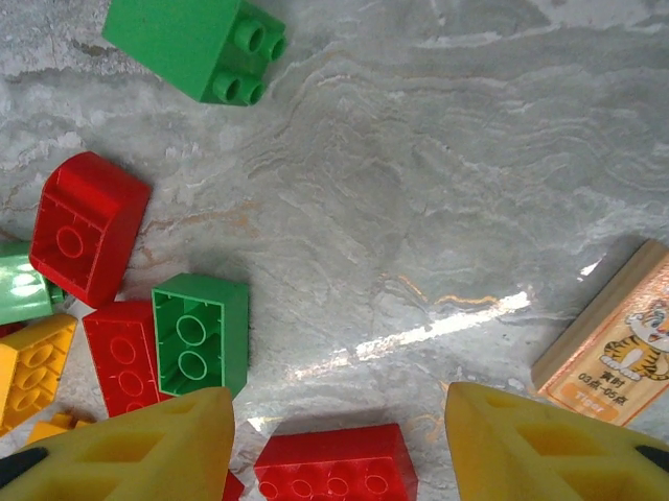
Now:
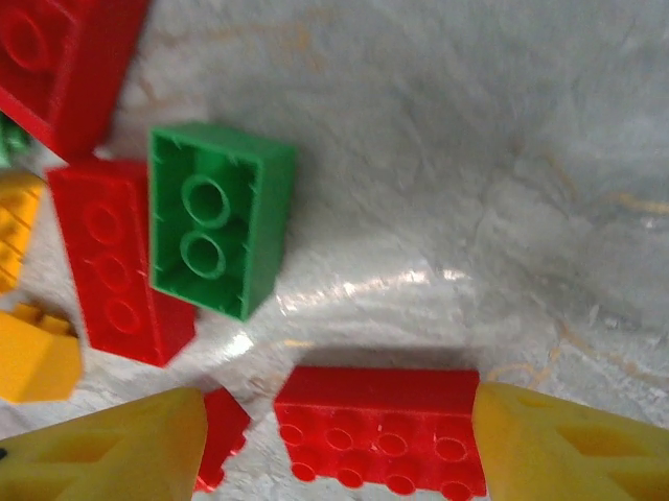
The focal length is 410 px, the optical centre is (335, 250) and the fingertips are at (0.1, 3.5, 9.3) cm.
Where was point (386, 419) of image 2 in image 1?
[333, 468]
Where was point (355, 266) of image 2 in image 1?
[300, 358]
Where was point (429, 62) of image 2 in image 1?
[320, 227]
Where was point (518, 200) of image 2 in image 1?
[393, 304]
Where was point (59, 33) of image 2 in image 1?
[92, 238]
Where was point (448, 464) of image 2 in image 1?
[377, 496]
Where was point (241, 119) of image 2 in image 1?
[211, 268]
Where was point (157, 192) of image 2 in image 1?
[158, 327]
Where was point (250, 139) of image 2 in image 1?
[216, 285]
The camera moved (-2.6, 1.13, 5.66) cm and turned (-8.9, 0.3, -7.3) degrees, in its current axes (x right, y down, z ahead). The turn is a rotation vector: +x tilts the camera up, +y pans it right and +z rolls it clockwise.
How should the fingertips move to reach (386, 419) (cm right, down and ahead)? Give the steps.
Match in image 1: (333, 468)
Lens distortion: small
Corrected for the turn = (333, 468) rotated by (8.9, -0.3, 7.3) degrees = (309, 390)
Disparity in x = 309 - 386 = -77 px
Pixels from centre = 309 - 335 = -26 px
Depth = (focal length × move right - pixels from centre × move ahead) / disparity = (410 × (-2.6) - (-26) × 5.66) / (-77) = (-1066 - (-147.16)) / (-77) = -918.84 / (-77) = 11.9 cm
Right of the camera = (x - centre x) × depth / focal length = (386 - 335) × 11.9 / 410 = 1.5 cm
Down from the camera = (y - centre y) × depth / focal length = (419 - 250) × 11.9 / 410 = 4.9 cm
Offset = (right, down, depth) - fingertips = (1.5, 4.9, 11.9) - (0.1, 3.5, 9.3) = (1.4, 1.4, 2.6) cm
If I closed now, would that point be between the fingertips? no
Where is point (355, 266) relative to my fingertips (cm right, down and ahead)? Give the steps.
Match in image 1: (300, 358)
Lens distortion: small
Corrected for the turn = (300, 358) rotated by (8.9, -0.3, 7.3) degrees = (290, 287)
Disparity in x = 290 - 355 = -65 px
Pixels from centre = 290 - 335 = -45 px
Depth = (focal length × move right - pixels from centre × move ahead) / disparity = (410 × (-2.6) - (-45) × 5.66) / (-65) = (-1066 - (-254.7)) / (-65) = -811.3 / (-65) = 12.5 cm
Right of the camera = (x - centre x) × depth / focal length = (355 - 335) × 12.5 / 410 = 0.6 cm
Down from the camera = (y - centre y) × depth / focal length = (266 - 250) × 12.5 / 410 = 0.5 cm
Offset = (right, down, depth) - fingertips = (0.6, 0.5, 12.5) - (0.1, 3.5, 9.3) = (0.5, -3.0, 3.2) cm
If I closed now, would that point be between the fingertips? no
